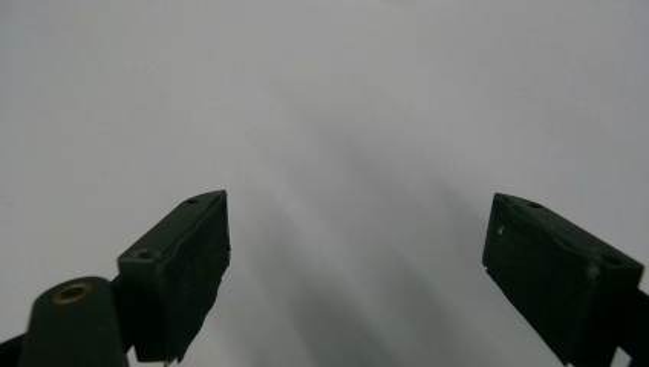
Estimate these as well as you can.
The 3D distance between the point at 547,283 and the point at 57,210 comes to 18.6 centimeters.
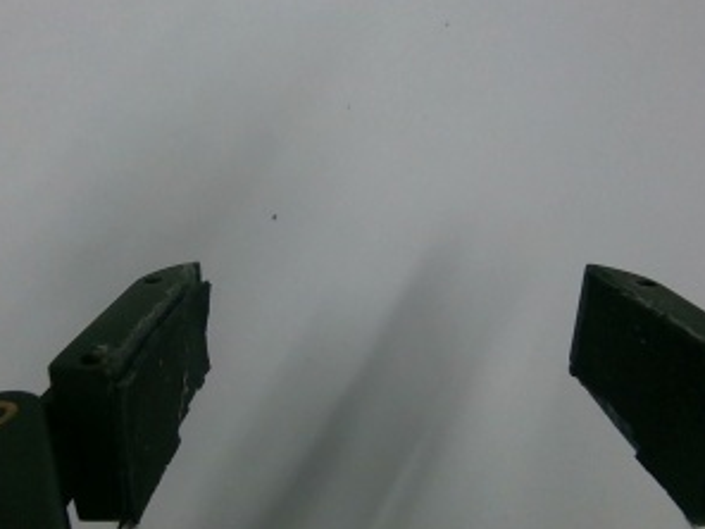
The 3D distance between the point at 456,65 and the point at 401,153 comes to 4.2 centimeters.
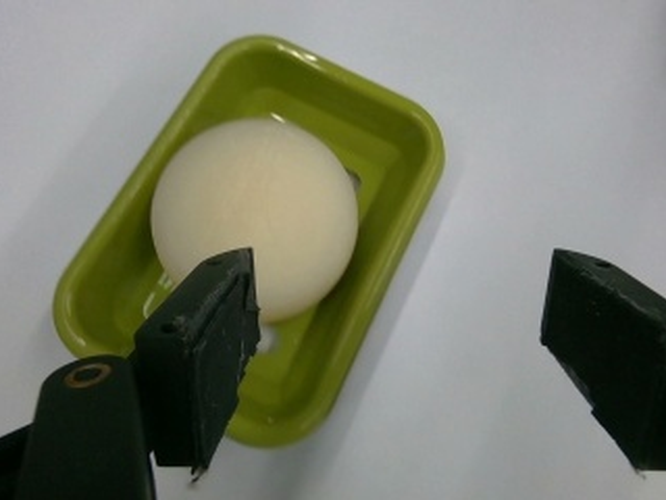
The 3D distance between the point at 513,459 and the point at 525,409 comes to 2.0 centimeters.
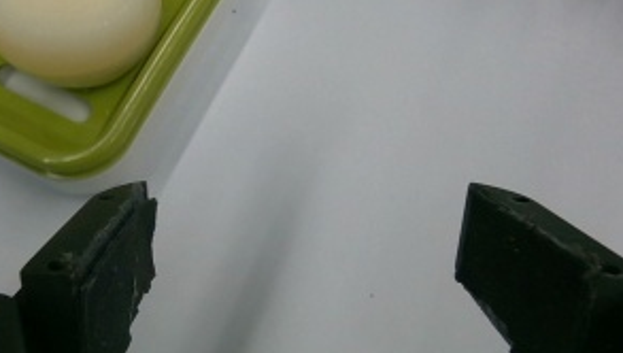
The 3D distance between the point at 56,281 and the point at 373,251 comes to 14.6 centimeters.
